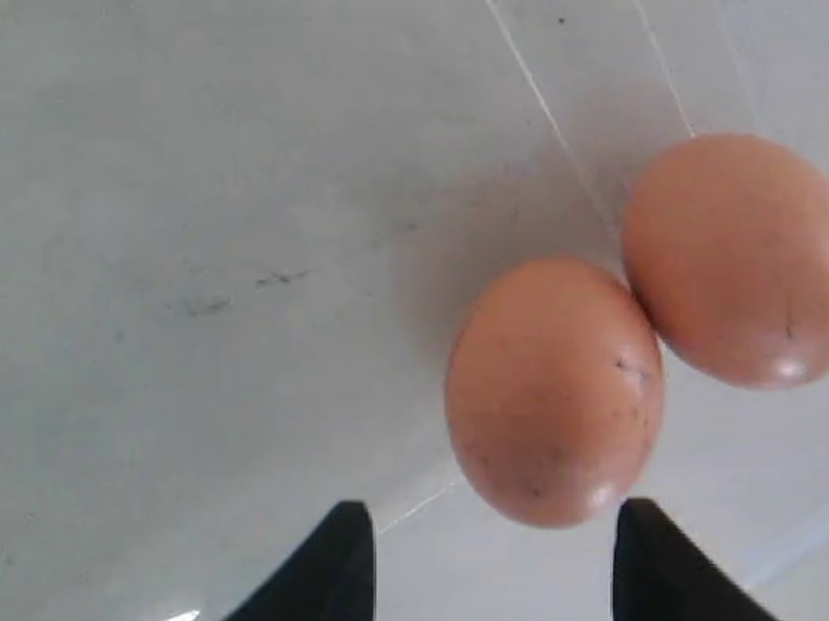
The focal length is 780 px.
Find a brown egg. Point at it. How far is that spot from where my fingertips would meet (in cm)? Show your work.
Where the fingertips would meet: at (500, 555), depth ≈ 12.0 cm
Brown egg: at (748, 270), depth ≈ 13.6 cm
Ahead = object depth − fingertip depth = 13.6 − 12.0 = 1.6 cm
Right of the fingertips ≈ 4.3 cm
Down from the fingertips ≈ -4.5 cm
Distance = √(ahead² + right² + down²) = √(1.6² + 4.3² + (-4.5)²) = 6.4 cm
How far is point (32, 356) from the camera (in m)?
0.149
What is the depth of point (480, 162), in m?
0.157
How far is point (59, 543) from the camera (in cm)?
17.0
